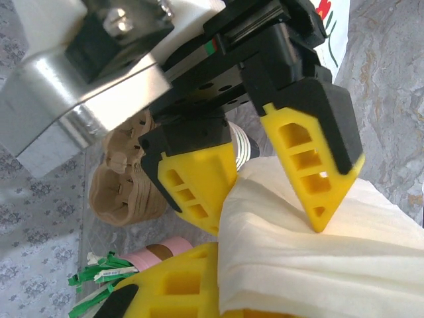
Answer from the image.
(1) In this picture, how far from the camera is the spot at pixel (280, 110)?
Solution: 0.093 m.
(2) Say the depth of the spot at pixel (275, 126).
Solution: 0.097 m.
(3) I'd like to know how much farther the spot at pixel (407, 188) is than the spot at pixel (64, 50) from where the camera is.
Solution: 0.328 m.
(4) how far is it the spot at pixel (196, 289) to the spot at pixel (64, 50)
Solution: 0.068 m.
